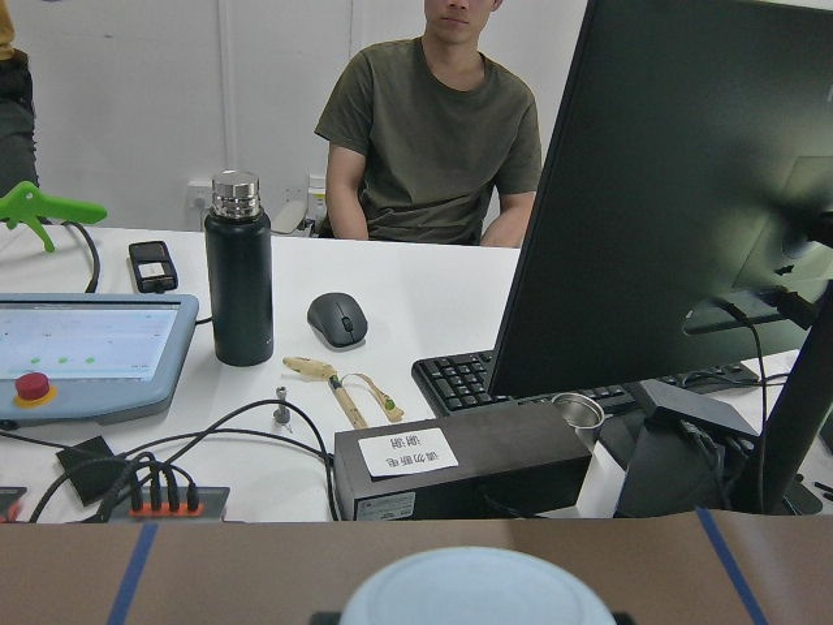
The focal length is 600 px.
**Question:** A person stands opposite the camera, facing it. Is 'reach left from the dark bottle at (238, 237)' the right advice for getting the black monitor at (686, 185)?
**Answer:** Yes.

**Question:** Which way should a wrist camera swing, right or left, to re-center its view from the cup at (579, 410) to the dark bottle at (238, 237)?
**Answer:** Left.

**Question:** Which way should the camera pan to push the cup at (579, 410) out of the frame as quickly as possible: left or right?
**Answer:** Left.

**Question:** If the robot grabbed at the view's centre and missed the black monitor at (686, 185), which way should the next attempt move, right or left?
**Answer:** Right.

